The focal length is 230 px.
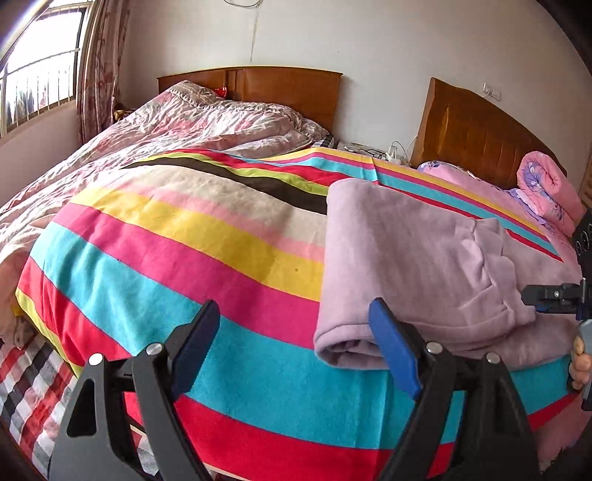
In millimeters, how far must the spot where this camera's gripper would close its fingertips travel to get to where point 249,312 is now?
51

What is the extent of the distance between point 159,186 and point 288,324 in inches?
9.33

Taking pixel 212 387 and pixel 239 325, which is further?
pixel 239 325

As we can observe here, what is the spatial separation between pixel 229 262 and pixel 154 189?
0.523 feet

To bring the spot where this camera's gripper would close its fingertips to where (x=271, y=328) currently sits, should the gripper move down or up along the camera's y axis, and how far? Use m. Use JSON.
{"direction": "down", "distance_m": 0.027}

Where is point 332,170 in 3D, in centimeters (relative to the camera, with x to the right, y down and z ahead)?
(6.8, -13.5, 40.4)

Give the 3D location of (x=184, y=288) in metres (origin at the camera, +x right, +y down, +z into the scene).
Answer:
(-0.086, 0.035, 0.160)

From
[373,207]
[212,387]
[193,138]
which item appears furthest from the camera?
[193,138]

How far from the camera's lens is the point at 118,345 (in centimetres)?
12.0

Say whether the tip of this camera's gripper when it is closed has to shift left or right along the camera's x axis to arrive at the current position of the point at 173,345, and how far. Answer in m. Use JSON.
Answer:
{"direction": "left", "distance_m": 0.046}

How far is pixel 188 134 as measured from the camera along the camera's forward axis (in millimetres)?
1061

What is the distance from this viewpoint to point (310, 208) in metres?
0.29

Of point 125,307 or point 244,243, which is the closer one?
point 125,307

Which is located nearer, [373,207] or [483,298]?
[483,298]

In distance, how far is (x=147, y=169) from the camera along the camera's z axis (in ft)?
0.94

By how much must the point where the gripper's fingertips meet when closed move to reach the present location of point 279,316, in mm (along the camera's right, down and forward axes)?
(-11, 21, 37)

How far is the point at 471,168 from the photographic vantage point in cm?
117.9

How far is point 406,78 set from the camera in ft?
3.62

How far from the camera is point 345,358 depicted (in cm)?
13.6

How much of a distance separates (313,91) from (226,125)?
644 mm

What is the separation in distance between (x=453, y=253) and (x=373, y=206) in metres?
0.10

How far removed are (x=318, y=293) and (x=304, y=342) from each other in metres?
0.05

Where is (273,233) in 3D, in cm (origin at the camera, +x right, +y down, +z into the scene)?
(-2.3, -1.0, 23.5)

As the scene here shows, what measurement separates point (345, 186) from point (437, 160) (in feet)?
4.32

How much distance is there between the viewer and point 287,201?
290 mm

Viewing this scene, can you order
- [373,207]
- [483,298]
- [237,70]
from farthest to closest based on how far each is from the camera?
[237,70]
[373,207]
[483,298]

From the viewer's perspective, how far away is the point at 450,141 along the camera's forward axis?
1146 mm
